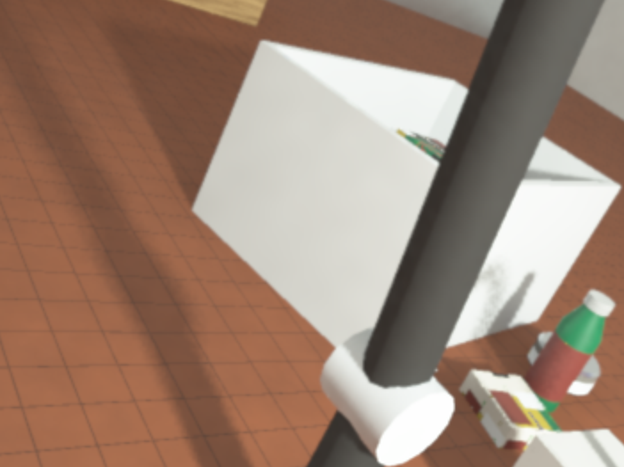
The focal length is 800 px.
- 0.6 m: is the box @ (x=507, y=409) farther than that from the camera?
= Yes.
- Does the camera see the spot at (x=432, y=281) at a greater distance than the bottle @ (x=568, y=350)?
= No.
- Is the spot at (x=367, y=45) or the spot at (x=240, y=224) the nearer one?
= spot at (x=240, y=224)
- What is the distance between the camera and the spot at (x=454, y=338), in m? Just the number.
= 0.920
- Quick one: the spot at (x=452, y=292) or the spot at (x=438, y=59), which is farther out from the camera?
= spot at (x=438, y=59)
